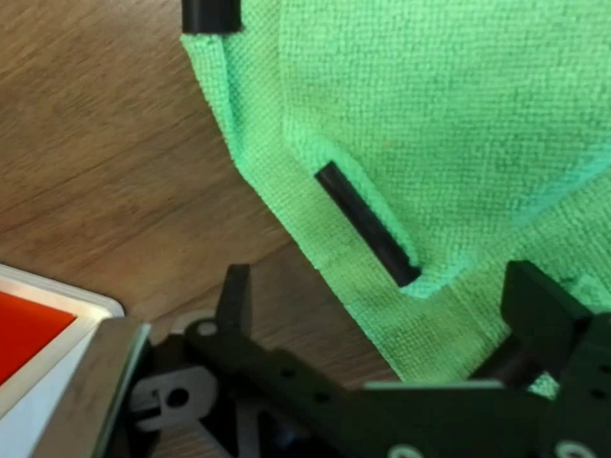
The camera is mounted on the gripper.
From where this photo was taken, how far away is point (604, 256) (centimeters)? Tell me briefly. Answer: The depth is 15.3 cm.
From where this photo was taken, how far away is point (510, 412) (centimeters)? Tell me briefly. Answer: The depth is 8.8 cm.
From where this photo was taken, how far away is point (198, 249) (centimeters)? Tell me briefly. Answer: The depth is 19.4 cm.
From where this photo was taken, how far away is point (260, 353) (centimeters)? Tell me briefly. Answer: The depth is 9.7 cm.
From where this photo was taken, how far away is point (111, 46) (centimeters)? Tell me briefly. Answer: The depth is 16.8 cm.
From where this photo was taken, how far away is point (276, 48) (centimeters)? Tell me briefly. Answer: The depth is 15.6 cm.
